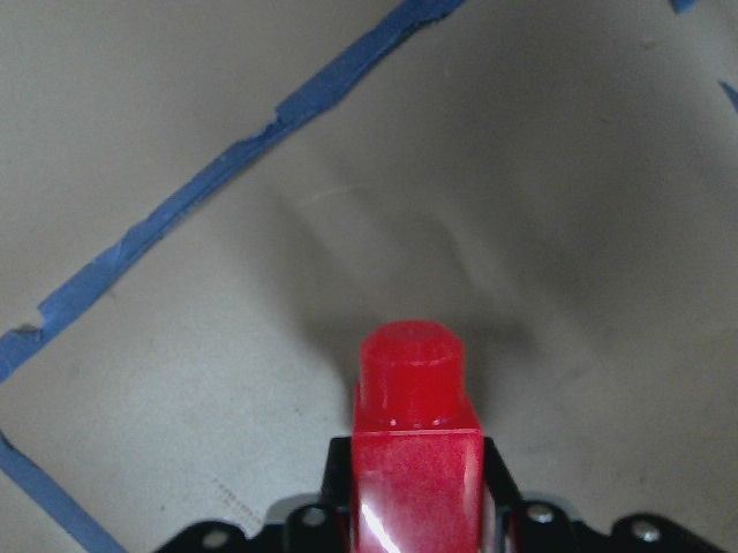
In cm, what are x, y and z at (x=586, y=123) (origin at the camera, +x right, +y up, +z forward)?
(6.0, 4.3, 14.9)

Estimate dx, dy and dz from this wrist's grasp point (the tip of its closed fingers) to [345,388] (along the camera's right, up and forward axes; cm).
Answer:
(-2.0, 2.3, 0.3)

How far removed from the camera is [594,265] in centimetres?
15.8

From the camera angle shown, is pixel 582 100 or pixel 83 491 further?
pixel 83 491

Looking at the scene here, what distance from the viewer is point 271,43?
5.58 inches

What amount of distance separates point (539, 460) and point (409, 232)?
0.279 ft

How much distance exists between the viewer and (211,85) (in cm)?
14.3

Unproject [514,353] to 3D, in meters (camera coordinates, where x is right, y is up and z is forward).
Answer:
(0.044, -0.023, 0.163)

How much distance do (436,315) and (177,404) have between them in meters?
0.083

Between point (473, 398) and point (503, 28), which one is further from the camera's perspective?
point (473, 398)

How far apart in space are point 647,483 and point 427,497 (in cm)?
9.0

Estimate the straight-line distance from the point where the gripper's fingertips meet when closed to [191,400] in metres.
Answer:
0.069

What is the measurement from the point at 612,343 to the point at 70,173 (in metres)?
0.164

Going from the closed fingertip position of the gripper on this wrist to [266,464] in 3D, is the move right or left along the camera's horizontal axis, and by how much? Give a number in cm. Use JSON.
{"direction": "left", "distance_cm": 4.4}

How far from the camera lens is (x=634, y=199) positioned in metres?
0.154

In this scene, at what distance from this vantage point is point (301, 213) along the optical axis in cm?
15.2

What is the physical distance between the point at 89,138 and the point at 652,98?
0.508 ft

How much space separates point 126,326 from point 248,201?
52mm

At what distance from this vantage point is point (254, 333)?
159 millimetres

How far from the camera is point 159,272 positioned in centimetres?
15.4

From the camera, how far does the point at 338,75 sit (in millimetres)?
144

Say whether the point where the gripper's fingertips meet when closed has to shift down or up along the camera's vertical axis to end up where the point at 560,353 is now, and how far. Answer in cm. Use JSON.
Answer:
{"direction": "up", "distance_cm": 3.4}

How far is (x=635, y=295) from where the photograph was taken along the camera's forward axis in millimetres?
160

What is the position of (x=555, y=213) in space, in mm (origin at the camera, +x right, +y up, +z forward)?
(53, 18, 154)

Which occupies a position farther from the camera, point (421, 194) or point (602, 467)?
point (602, 467)
